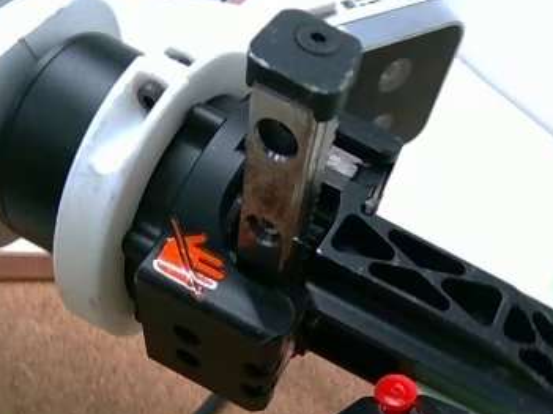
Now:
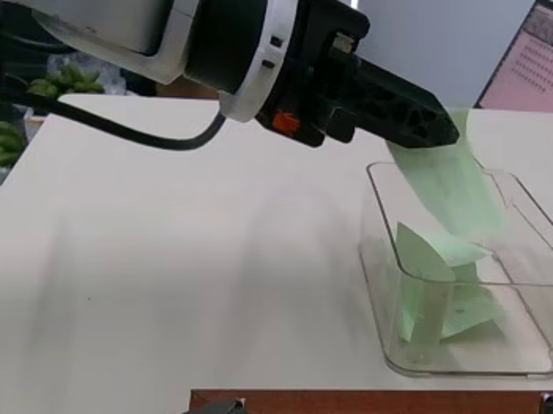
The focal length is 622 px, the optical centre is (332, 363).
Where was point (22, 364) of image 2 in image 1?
out of view
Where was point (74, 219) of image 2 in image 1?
out of view
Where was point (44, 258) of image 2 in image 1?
out of view
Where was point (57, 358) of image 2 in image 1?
out of view
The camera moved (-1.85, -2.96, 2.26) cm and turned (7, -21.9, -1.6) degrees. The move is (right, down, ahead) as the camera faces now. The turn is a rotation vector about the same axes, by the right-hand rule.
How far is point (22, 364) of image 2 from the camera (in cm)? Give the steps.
In image 1: out of view, so can't triangulate
Depth by eye: about 30.5 cm
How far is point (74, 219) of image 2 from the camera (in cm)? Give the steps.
In image 1: out of view, so can't triangulate
Depth by eye: about 42.9 cm
